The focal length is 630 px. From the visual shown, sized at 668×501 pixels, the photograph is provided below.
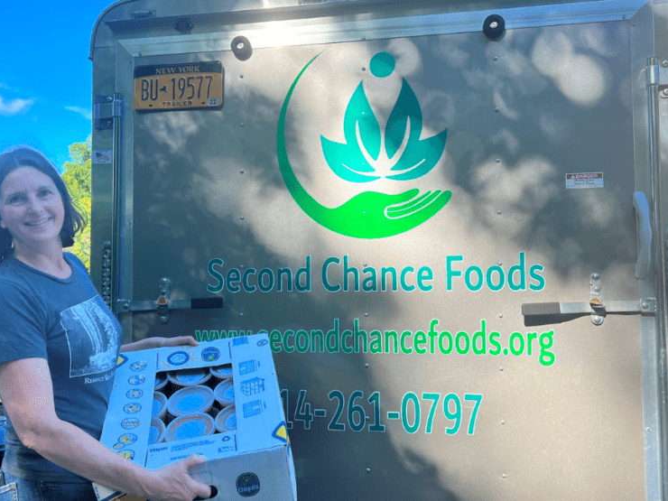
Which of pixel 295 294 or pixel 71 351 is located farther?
pixel 295 294

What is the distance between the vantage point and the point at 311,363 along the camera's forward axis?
2426 millimetres

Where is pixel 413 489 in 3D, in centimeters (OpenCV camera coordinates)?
(30, 89, 237)

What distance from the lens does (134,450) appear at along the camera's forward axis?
4.88 ft

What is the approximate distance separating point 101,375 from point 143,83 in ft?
4.68

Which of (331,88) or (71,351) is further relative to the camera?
(331,88)

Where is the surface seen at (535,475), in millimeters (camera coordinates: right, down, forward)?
(728, 815, 2344)

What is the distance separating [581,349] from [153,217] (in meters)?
1.73

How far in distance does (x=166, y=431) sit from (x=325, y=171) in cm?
124

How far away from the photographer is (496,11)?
2.46m

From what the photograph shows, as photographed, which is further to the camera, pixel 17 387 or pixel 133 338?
pixel 133 338

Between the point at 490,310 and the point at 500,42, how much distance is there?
102 centimetres

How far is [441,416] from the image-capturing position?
7.77ft

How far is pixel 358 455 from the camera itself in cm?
239

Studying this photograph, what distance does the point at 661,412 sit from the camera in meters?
2.32

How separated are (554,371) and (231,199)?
1384 mm

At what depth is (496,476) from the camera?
2349mm

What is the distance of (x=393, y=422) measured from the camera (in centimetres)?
239

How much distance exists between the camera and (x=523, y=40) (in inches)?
96.0

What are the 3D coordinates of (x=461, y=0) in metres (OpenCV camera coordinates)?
(0.49, -0.97, 2.48)

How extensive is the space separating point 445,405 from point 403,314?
368 millimetres
